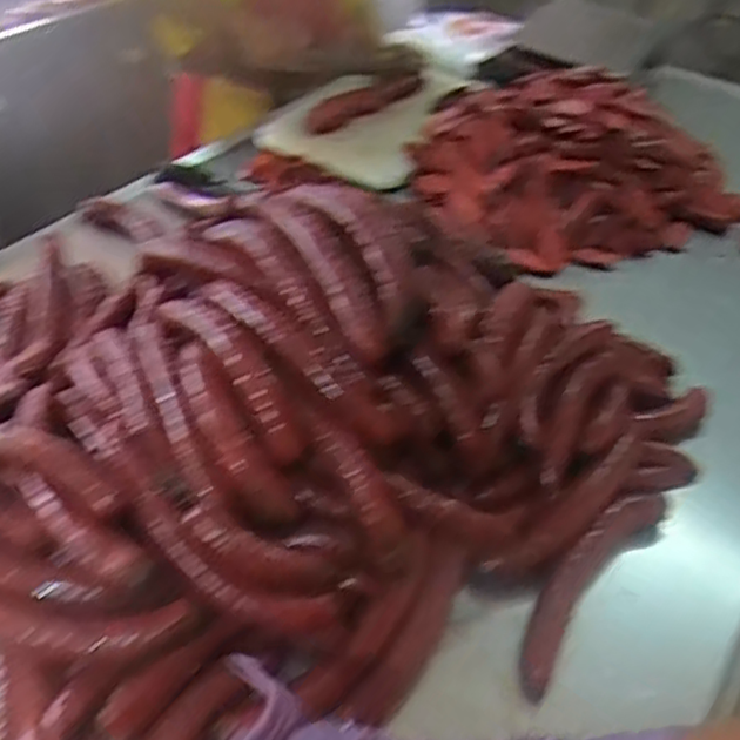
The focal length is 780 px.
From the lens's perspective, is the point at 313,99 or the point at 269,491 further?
the point at 313,99

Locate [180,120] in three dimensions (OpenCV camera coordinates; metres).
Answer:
(-0.365, -0.480, 1.493)

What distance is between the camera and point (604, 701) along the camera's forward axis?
0.746 meters

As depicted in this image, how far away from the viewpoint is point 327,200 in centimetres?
83.6

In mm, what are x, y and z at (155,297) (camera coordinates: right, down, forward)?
(-256, -86, 926)

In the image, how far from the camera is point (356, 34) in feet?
4.848

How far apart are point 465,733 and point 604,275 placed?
2.532ft

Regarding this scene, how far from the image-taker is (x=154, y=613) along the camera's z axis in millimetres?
652

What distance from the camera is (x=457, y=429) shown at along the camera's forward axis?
2.551ft

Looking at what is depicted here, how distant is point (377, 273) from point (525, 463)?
0.823 feet

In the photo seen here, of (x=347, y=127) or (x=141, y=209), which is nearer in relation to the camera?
(x=141, y=209)

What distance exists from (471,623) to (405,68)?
1.055m

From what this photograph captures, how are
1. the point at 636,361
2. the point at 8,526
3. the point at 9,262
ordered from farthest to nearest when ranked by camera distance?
the point at 9,262, the point at 636,361, the point at 8,526

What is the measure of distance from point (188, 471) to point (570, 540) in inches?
15.61

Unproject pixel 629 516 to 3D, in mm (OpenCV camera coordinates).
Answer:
(280, 158, 840)

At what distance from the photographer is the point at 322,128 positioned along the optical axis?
144.7 centimetres

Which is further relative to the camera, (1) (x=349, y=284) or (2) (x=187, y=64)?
(2) (x=187, y=64)

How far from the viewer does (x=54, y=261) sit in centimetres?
101.8

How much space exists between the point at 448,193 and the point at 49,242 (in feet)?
1.954

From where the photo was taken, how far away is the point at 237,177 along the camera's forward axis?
124.6 cm

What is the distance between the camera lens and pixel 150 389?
29.98 inches

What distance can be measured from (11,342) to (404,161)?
29.37 inches

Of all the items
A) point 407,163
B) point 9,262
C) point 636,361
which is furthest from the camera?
point 407,163
